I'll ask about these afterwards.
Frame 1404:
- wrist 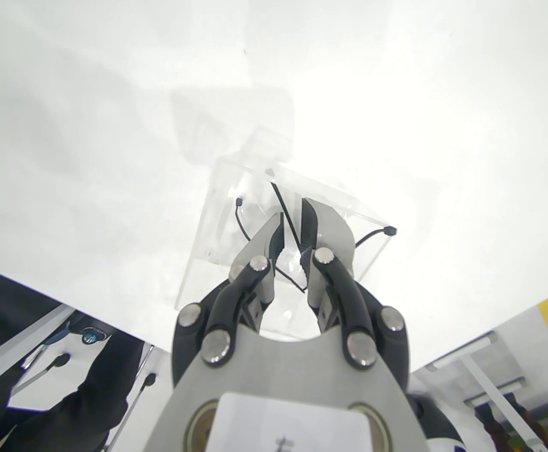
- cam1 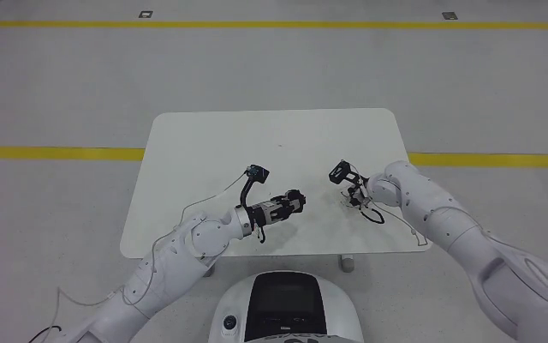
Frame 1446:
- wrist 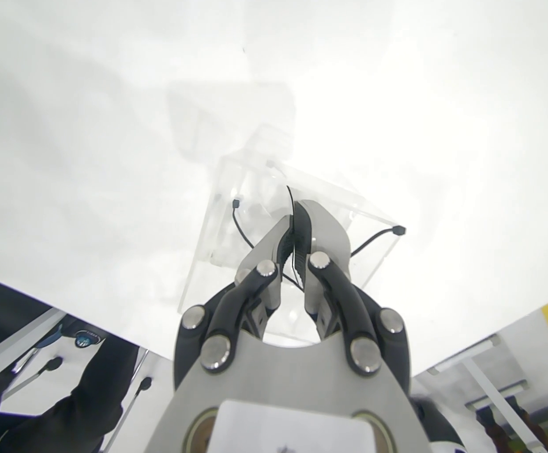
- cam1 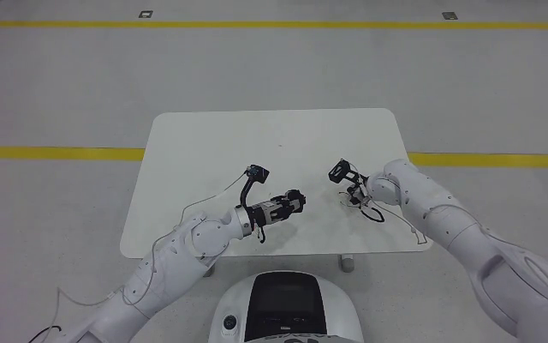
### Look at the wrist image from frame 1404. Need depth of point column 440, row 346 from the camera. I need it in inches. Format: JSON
{"result_in": 8.1}

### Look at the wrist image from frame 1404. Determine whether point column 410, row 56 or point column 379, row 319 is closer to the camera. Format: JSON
{"result": "point column 379, row 319"}

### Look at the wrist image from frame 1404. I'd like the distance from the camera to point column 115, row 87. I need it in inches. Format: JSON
{"result_in": 4.1}

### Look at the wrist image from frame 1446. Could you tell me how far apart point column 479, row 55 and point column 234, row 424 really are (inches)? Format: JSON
{"result_in": 7.5}

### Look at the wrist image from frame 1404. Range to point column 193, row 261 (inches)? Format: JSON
{"result_in": 5.9}

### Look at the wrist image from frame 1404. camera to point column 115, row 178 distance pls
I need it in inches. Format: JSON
{"result_in": 4.8}

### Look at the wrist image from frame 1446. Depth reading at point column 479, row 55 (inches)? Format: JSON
{"result_in": 3.6}

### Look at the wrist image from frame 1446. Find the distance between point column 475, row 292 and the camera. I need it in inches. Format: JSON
{"result_in": 6.6}

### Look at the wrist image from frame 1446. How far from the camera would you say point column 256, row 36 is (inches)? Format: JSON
{"result_in": 3.7}

